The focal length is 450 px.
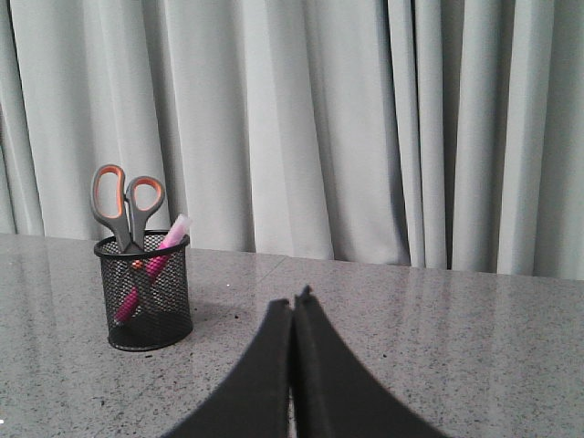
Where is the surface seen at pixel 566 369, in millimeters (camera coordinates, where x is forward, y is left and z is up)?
(382, -230, -135)

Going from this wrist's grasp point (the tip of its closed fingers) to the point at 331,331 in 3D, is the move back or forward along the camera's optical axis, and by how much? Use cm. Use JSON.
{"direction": "back", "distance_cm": 2.5}

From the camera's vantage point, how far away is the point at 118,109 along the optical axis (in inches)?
28.60

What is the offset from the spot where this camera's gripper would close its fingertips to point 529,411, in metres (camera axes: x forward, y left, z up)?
(0.210, -0.170, -0.115)

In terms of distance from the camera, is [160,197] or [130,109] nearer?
[160,197]

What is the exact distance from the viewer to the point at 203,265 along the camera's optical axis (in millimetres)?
665

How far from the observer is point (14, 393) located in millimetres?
361

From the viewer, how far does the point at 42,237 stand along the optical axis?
2.747 feet

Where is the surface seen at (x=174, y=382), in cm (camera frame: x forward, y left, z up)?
(37.2, 10.0, -14.3)

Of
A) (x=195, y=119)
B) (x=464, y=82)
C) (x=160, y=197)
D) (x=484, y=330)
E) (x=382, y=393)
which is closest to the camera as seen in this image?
(x=382, y=393)

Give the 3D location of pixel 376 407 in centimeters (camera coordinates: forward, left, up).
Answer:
(6.7, -1.2, -2.9)

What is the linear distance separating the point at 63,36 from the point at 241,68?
32.6 centimetres

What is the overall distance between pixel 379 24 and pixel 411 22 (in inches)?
1.69

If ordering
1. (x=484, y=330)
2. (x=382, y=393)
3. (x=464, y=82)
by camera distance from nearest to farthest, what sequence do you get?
1. (x=382, y=393)
2. (x=484, y=330)
3. (x=464, y=82)

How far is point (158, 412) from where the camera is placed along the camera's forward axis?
0.334 m

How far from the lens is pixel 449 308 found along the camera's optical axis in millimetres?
506

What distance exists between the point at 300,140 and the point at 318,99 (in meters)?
0.073

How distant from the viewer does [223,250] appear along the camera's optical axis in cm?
73.7

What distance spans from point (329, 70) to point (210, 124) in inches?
8.01

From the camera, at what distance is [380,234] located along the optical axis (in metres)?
0.696

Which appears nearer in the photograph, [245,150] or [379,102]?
[379,102]

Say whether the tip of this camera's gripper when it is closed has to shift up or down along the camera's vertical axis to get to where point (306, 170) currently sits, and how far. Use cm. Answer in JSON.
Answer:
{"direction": "up", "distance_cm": 9.1}

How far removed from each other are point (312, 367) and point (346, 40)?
0.635 meters

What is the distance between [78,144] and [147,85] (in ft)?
0.602

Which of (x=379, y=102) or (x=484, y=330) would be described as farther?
(x=379, y=102)

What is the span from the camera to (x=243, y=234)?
75.0 cm

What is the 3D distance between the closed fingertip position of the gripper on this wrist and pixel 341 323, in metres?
0.372
